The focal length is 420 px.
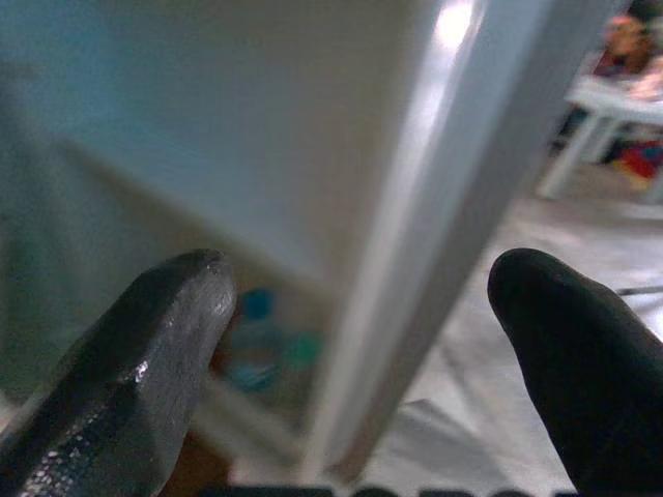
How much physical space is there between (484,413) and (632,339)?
971mm

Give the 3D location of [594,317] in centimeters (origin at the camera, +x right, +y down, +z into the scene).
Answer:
(4.5, 1.2, 7.3)

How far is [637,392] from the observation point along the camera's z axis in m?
0.061

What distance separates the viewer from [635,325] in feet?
0.228

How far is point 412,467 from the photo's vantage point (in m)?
0.826

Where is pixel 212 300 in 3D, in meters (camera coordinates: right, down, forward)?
(-0.026, 0.011, 0.089)

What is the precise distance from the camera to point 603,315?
0.235ft

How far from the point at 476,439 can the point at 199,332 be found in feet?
3.112

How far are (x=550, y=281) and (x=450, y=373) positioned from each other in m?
0.963

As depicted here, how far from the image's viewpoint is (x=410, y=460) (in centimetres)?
83.5

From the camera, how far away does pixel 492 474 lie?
845mm

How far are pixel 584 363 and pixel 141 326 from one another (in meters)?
0.074

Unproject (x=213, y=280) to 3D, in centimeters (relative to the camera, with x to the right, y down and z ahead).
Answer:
(-2.5, 0.7, 8.9)

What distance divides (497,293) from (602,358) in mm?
37

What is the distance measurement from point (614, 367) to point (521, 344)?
0.097ft

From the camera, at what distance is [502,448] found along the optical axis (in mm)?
883

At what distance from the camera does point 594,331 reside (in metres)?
0.072

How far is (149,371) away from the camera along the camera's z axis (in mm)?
62
